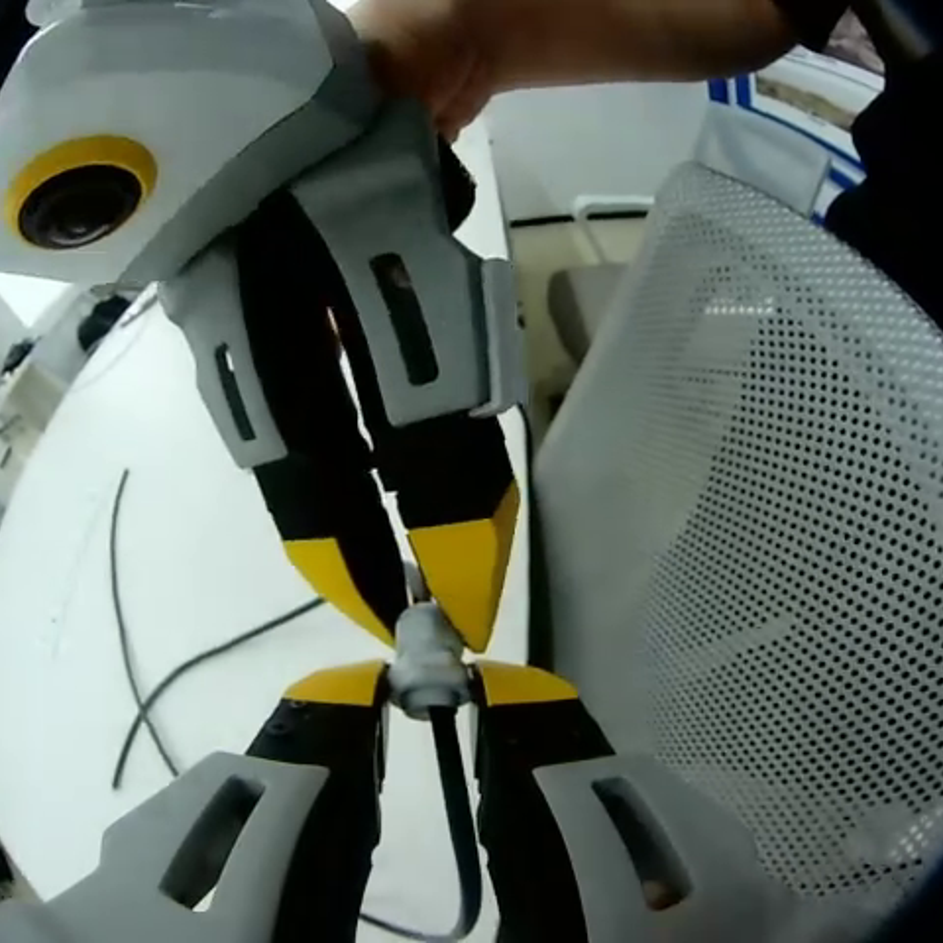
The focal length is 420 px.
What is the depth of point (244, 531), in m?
0.354
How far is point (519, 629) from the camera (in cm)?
24.5
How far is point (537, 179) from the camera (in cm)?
127.8
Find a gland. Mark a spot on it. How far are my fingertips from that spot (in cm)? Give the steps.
Where the fingertips would meet: at (439, 670), depth ~ 11.6 cm
Gland: at (427, 659), depth ~ 9.9 cm
Ahead = object depth - fingertip depth = 9.9 - 11.6 = -1.7 cm
Right of the fingertips ~ -0.4 cm
Down from the fingertips ~ -1.2 cm
Total distance = sqrt(ahead**2 + right**2 + down**2) = sqrt((-1.7)**2 + (-0.4)**2 + (-1.2)**2) = 2.1 cm
